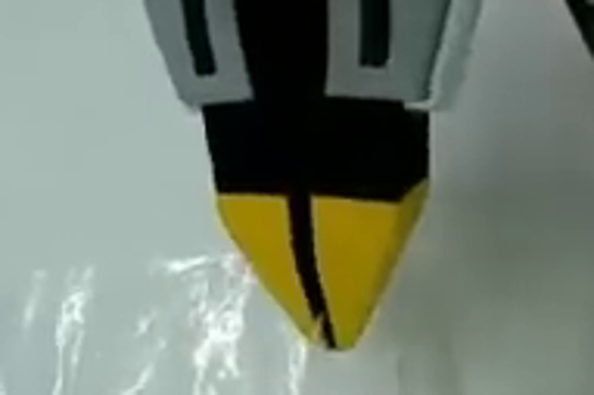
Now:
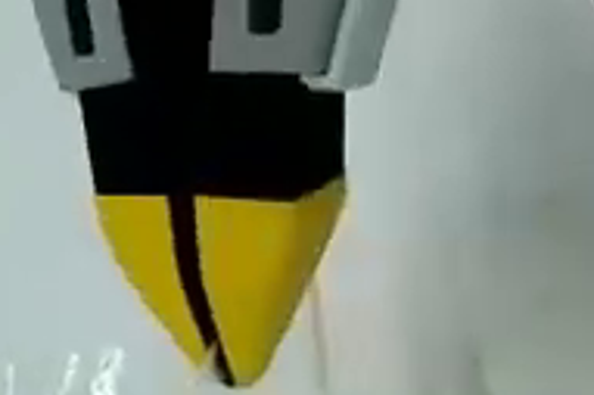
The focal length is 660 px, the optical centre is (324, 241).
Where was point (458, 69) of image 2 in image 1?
hidden
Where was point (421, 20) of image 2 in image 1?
hidden
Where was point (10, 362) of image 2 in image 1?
out of view
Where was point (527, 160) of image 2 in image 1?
[496, 170]
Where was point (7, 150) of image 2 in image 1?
out of view
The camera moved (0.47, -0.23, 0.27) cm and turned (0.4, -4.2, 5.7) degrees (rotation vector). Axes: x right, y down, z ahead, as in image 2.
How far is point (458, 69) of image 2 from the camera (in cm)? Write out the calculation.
Same point in image 1: hidden, so can't triangulate
Depth ≈ 27.4 cm
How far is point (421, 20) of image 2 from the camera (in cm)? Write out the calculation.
Same point in image 1: hidden, so can't triangulate
Depth ≈ 30.1 cm
